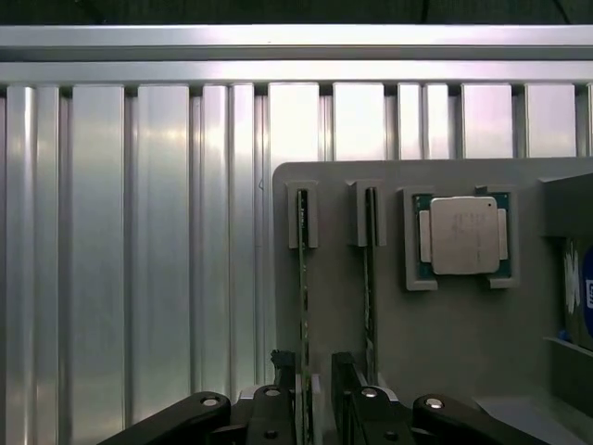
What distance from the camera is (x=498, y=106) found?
0.734ft

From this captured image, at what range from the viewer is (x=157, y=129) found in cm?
22.0

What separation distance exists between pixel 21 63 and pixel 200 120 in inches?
4.49

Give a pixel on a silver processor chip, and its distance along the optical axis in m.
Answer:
(460,235), 0.200 m

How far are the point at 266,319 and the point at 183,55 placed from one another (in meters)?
0.17

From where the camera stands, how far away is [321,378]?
20.9 centimetres

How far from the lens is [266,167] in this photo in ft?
0.73

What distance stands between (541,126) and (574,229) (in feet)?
0.23

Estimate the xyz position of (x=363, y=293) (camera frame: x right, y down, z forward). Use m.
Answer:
(0.039, 0.039, 0.212)

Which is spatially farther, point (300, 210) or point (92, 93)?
point (92, 93)

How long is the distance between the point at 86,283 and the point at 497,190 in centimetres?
24.5

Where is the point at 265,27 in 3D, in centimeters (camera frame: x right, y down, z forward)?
(-1.9, -12.3, 22.3)

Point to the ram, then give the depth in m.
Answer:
(304, 278), 0.197 m

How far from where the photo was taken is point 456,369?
212mm

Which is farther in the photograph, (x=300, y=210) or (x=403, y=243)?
(x=403, y=243)

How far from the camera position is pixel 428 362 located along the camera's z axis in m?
0.21

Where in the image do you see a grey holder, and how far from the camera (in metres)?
(435, 352), 0.212 metres

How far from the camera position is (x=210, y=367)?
21.7 cm

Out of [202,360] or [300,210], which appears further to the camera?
[202,360]

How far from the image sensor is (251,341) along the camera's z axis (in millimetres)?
218
